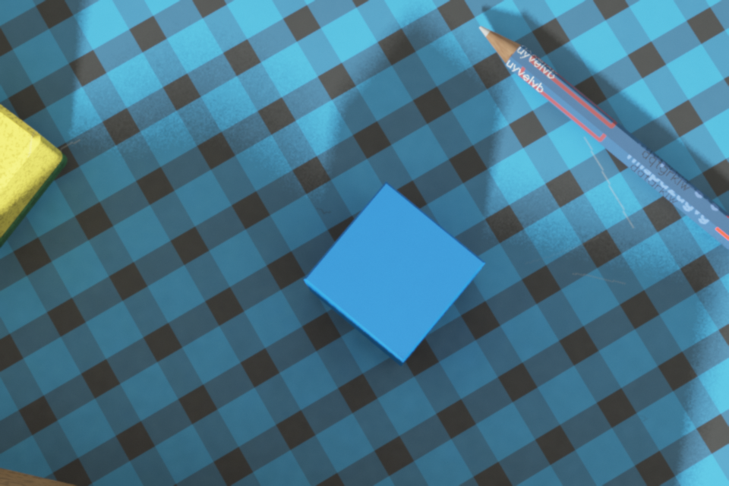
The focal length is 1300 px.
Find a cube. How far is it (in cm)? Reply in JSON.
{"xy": [393, 273], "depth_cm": 39.9}
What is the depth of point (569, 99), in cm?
43.7
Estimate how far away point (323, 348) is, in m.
0.44
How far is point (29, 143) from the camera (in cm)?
40.7
